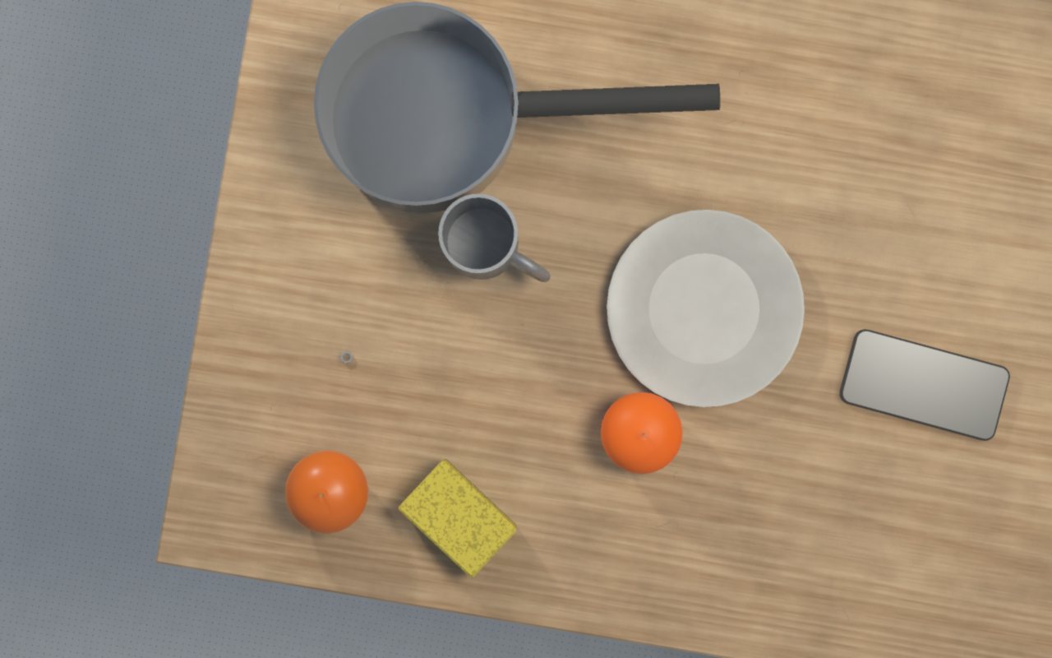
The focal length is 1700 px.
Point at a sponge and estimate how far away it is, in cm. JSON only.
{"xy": [458, 517], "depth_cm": 146.1}
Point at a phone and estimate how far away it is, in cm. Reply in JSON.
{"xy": [925, 385], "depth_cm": 149.3}
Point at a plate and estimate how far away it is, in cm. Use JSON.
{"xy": [705, 308], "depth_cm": 150.0}
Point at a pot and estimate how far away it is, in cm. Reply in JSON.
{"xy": [445, 105], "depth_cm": 150.4}
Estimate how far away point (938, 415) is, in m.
1.493
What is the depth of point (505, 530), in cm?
146.0
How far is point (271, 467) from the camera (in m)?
1.500
